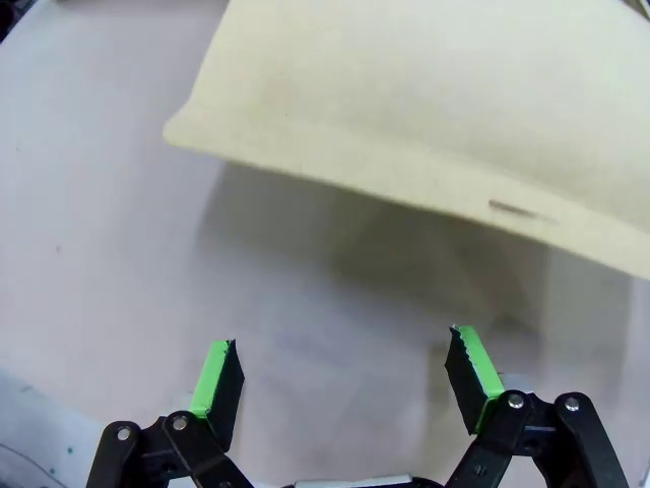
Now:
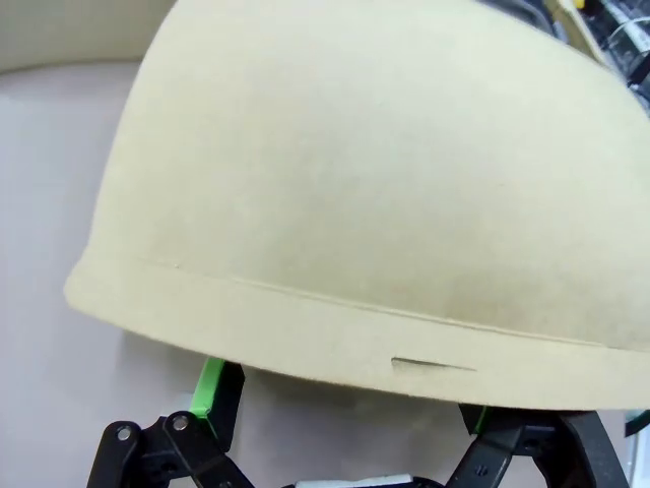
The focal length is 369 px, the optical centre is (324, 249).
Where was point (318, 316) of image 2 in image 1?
[415, 172]
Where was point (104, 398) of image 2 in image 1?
[176, 278]
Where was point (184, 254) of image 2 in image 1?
[293, 113]
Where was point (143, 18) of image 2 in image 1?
out of view
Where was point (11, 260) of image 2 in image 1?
[87, 154]
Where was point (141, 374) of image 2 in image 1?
[218, 255]
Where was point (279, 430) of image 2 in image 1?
[350, 316]
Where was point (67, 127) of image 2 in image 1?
[149, 39]
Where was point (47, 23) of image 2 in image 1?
out of view
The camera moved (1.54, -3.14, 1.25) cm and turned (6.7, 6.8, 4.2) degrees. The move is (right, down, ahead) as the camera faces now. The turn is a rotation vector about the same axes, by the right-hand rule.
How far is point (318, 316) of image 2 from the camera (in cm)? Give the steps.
In image 1: (415, 172)
Lens distortion: small
Corrected for the turn = (415, 172) rotated by (-6.7, -6.8, -4.2) degrees = (364, 213)
Shift in y = 213 - 316 = -103 px
Pixels from centre = 213 - 249 = -36 px
Depth = (focal length · move down - pixels from centre · move ahead) / shift = (369 · (-3.14) - (-36) · 1.25) / (-103) = (-1158.66 - (-45)) / (-103) = -1113.66 / (-103) = 10.8 cm
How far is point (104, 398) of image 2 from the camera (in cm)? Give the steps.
In image 1: (176, 278)
Lens distortion: too large to triangulate
Depth ≈ 14.3 cm
